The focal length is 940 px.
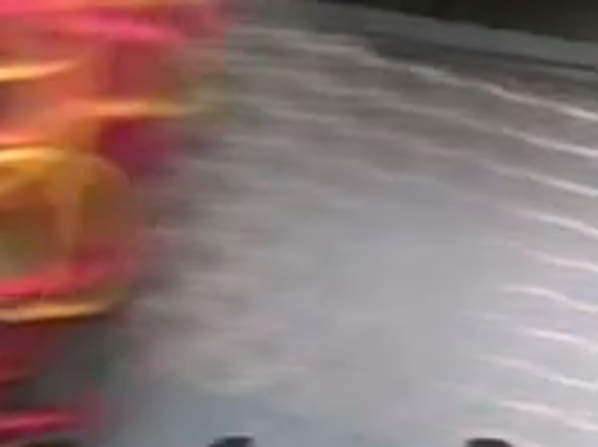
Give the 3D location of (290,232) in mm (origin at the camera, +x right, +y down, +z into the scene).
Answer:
(-2, 2, 207)

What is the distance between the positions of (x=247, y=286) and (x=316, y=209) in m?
0.02

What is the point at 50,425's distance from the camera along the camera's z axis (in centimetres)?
18.6

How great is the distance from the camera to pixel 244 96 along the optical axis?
213 mm

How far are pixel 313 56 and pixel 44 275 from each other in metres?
0.08

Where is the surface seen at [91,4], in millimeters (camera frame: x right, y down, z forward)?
(-42, -43, 192)

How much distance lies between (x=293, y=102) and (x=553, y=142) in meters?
0.06

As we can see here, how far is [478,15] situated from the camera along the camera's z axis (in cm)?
21.5

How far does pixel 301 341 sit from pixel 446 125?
0.06 meters

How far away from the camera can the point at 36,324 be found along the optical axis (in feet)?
0.65

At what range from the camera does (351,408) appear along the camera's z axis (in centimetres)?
19.9

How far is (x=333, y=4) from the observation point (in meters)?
0.21

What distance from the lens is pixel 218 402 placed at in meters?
0.20

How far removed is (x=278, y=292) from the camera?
0.20 m

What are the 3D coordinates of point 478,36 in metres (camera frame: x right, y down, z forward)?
(0.039, -0.040, 0.211)

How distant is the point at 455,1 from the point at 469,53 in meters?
0.01

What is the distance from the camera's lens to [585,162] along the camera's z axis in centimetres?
20.4

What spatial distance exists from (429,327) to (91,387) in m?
0.07
